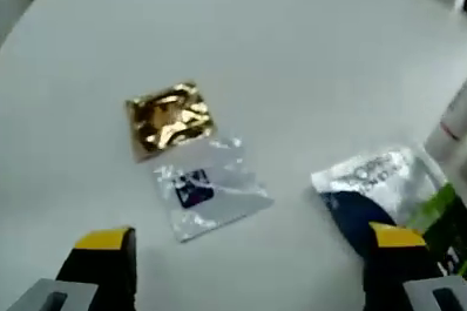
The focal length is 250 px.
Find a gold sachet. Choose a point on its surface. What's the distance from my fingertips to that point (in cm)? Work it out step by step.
Where the fingertips would meet: pixel (237, 219), depth ≈ 12.4 cm
Gold sachet: pixel (169, 116), depth ≈ 19.1 cm
Ahead = object depth − fingertip depth = 19.1 − 12.4 = 6.7 cm
Right of the fingertips ≈ -5.4 cm
Down from the fingertips ≈ -5.6 cm
Straight-line distance = √(ahead² + right² + down²) = √(6.7² + (-5.4)² + (-5.6)²) = 10.3 cm
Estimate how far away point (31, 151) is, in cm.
15.9
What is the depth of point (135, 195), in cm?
14.8
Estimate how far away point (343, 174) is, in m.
0.163
